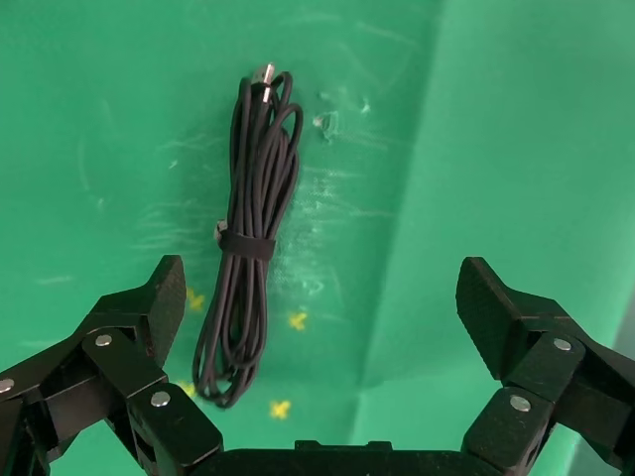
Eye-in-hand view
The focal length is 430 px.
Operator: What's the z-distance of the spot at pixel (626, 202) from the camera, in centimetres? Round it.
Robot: About 25 centimetres.
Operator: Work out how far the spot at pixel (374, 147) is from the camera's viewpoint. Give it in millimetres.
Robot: About 244 millimetres.
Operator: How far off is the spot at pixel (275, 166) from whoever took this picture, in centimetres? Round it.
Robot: About 22 centimetres.
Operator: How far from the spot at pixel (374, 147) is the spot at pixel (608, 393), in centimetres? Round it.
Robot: About 17 centimetres.
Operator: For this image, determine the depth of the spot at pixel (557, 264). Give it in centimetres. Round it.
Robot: About 25 centimetres.
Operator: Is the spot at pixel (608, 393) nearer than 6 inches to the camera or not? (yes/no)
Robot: Yes.
